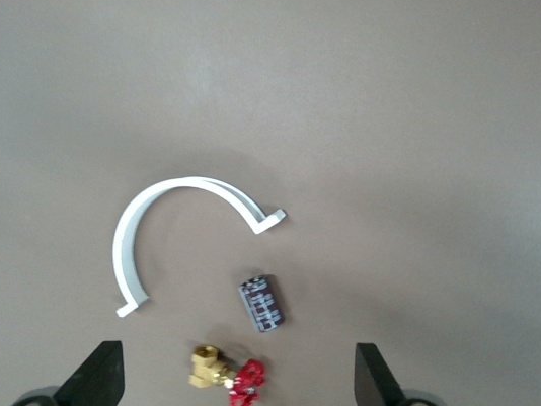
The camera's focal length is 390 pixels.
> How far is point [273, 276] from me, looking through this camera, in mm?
381 mm
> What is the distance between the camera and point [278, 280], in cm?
38 cm
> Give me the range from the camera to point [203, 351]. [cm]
40 cm
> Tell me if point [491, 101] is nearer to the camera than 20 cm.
no
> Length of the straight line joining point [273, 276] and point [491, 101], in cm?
24 cm
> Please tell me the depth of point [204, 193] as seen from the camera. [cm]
38 cm
